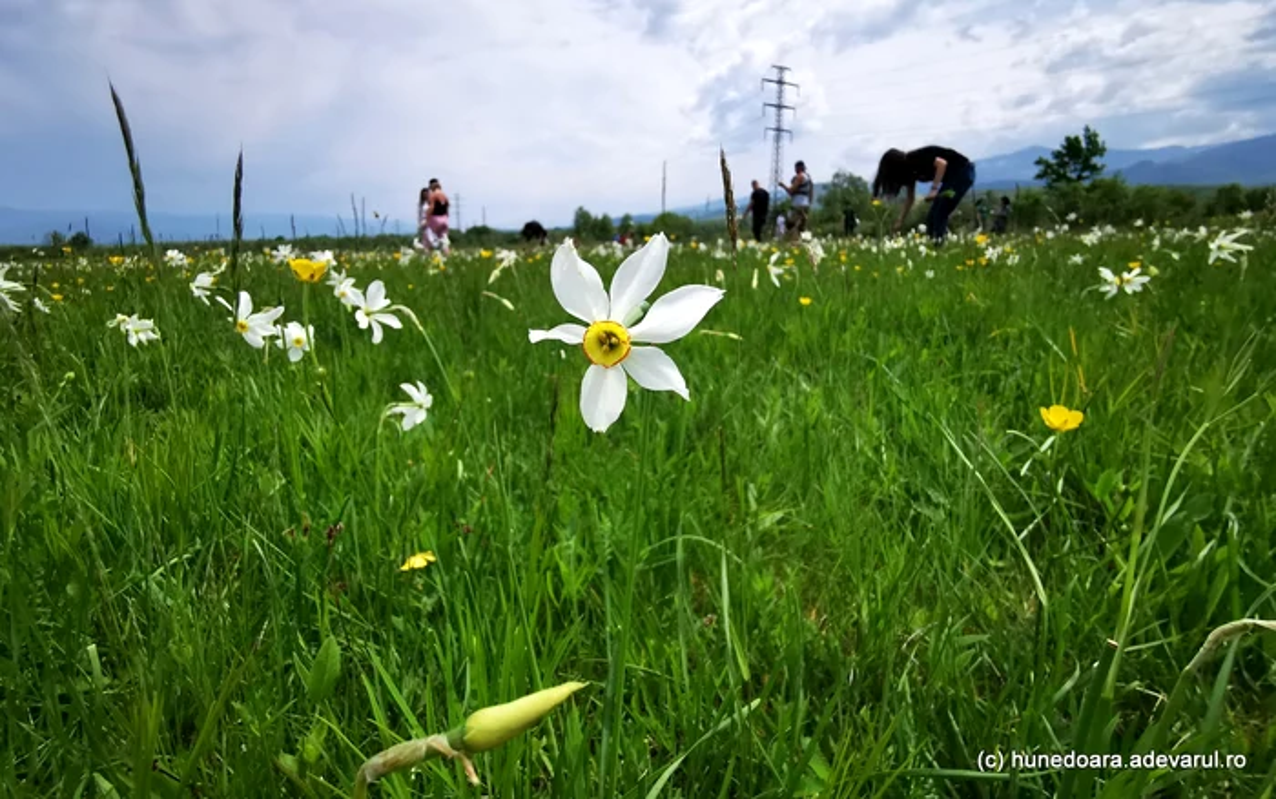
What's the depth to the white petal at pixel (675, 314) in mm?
231
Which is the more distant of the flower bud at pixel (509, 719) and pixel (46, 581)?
pixel (46, 581)
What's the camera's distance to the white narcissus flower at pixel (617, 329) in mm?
240
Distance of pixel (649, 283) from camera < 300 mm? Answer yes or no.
Yes.
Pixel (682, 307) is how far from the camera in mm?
231
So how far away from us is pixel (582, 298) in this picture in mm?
238
